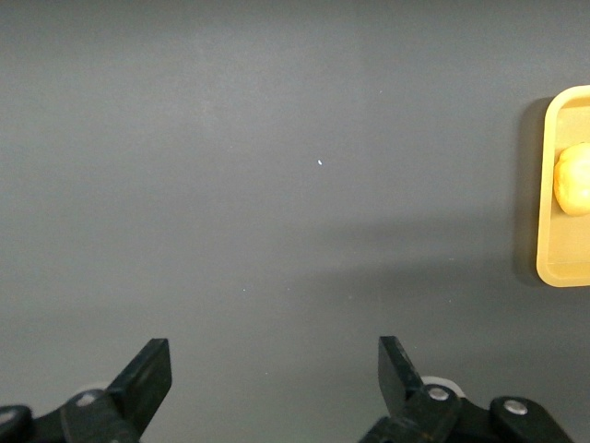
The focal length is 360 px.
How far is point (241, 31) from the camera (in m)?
0.46
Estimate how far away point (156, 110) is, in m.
0.48
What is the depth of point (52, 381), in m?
0.58
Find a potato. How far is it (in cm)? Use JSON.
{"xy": [573, 180], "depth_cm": 44.4}
